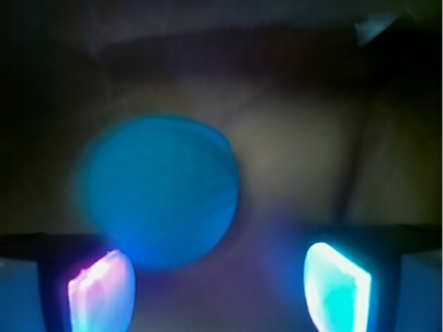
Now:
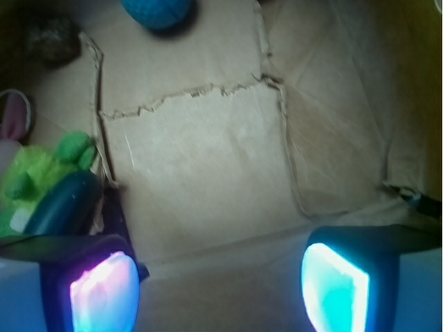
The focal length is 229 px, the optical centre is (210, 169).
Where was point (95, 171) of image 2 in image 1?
out of view
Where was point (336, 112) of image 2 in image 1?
out of view
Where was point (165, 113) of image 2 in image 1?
out of view
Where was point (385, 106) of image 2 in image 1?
out of view
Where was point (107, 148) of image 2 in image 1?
out of view
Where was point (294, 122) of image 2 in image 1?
out of view
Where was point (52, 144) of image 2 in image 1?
out of view
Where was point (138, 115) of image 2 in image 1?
out of view
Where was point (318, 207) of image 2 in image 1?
out of view
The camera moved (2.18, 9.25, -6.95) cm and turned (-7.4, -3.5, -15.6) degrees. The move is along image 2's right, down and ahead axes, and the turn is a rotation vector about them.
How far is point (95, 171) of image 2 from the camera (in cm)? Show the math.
Same point in image 1: out of view, so can't triangulate
Depth ≈ 13.1 cm
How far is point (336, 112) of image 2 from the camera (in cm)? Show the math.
Same point in image 1: out of view, so can't triangulate
Depth ≈ 12.6 cm
